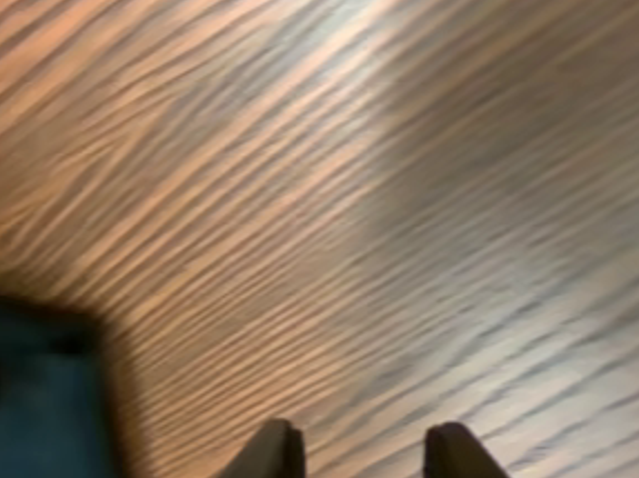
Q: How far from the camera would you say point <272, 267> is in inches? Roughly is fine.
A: 8 in.
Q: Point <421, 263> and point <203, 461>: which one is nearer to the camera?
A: Point <421, 263>.
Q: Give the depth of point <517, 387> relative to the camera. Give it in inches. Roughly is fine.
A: 8 in.
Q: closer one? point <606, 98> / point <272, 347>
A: Point <606, 98>.
